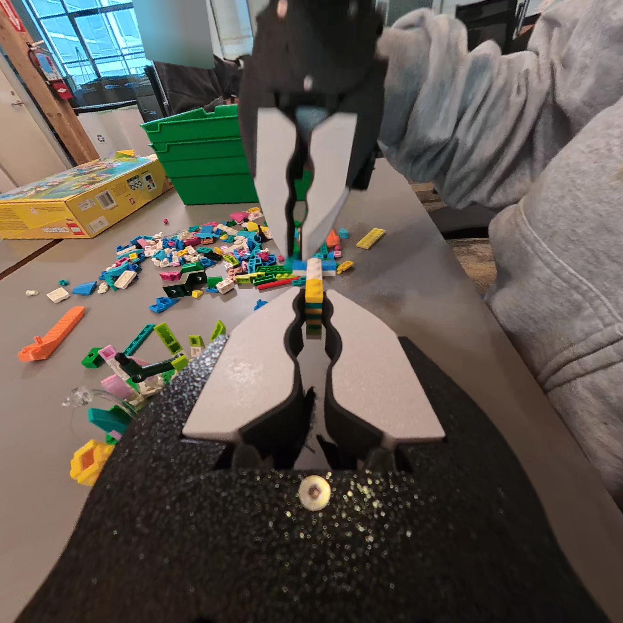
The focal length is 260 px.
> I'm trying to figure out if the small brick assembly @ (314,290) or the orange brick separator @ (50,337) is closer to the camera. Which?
small brick assembly
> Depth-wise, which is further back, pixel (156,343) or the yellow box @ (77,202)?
yellow box @ (77,202)
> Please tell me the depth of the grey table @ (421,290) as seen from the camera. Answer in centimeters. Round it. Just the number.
26
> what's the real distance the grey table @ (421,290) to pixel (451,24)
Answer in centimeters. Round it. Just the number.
20
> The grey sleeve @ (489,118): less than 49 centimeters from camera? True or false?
true
